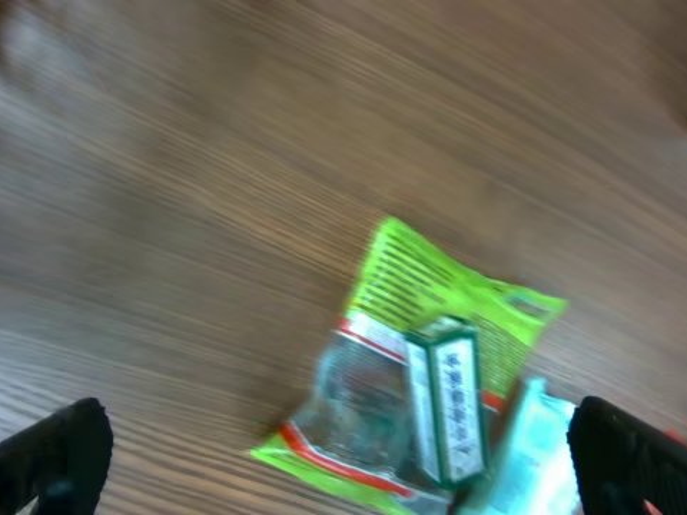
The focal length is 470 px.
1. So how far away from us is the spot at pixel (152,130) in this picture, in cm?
The spot at pixel (152,130) sits about 24.9 centimetres away.
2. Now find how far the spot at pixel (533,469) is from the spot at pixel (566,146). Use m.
I get 0.218 metres.
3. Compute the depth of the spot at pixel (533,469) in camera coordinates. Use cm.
30.0 centimetres.
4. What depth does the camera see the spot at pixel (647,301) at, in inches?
It's about 13.8 inches away.
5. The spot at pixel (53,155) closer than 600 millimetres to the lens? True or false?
true
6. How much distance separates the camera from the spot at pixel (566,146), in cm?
31.9 centimetres, roughly.
